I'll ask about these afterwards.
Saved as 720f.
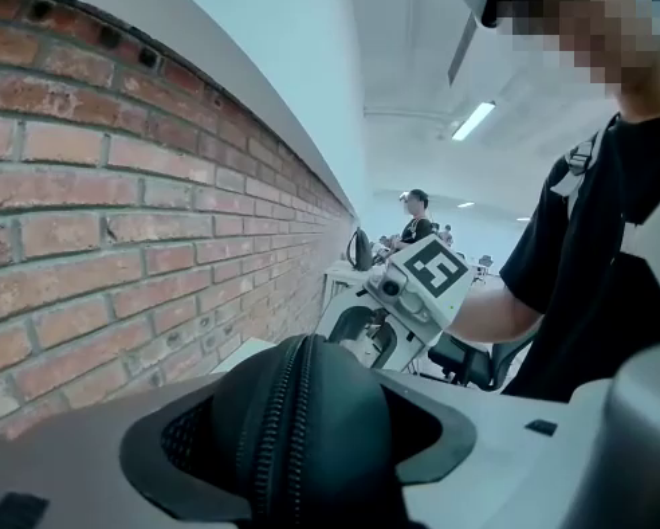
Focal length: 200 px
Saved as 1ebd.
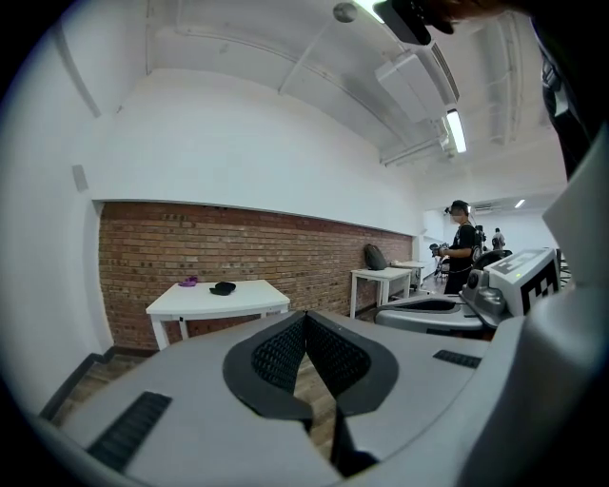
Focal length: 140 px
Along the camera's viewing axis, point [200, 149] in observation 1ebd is three feet out.
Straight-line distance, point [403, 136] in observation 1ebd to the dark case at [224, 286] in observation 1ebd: twelve feet.
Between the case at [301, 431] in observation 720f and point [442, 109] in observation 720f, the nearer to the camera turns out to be the case at [301, 431] in observation 720f.
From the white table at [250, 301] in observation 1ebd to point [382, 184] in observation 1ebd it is nine feet.
